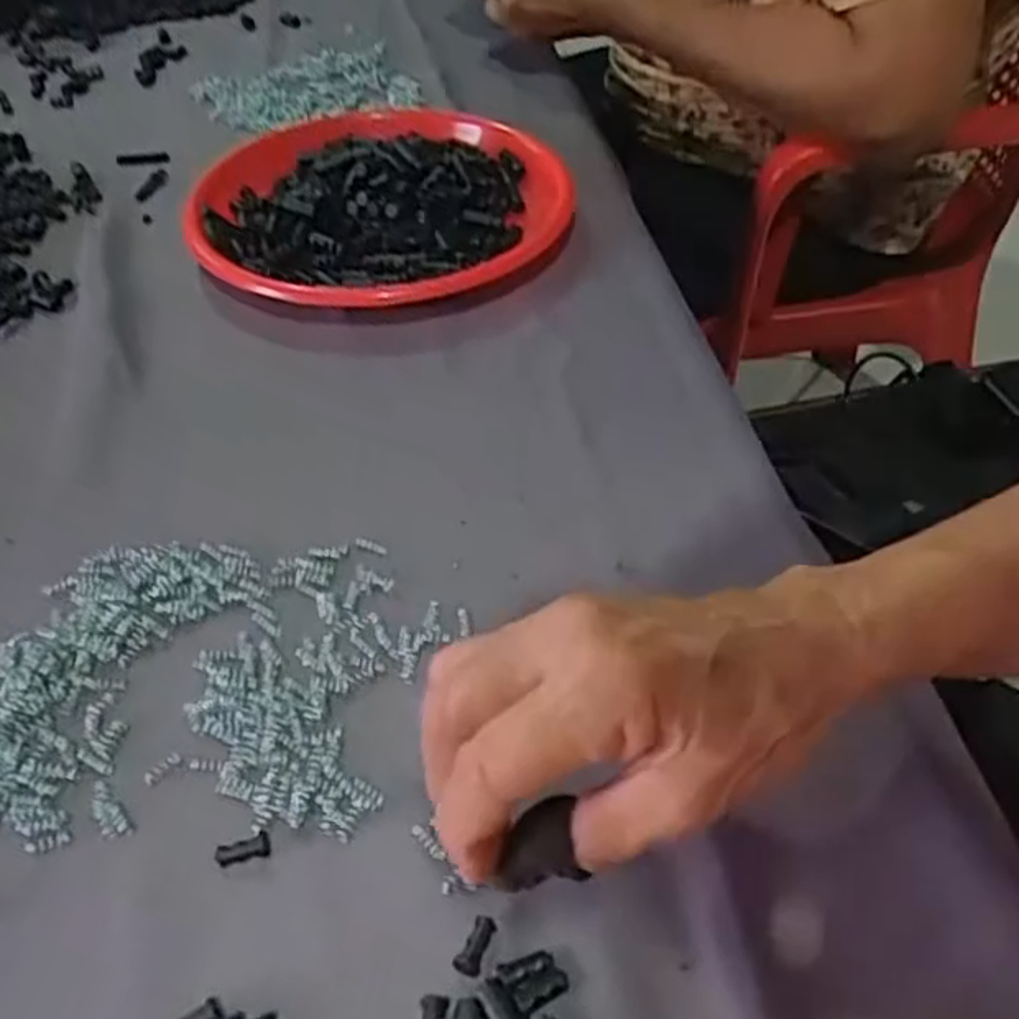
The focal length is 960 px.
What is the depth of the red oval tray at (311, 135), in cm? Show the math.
Endpoints: (181, 219), (576, 199)
Real size ≈ 23.7 cm
Apparent size = √((576 - 181)² + (219 - 199)²) = 396 px
Depth = focal length · real size / apparent size = 960 · 23.7 / 396 = 57.5 cm
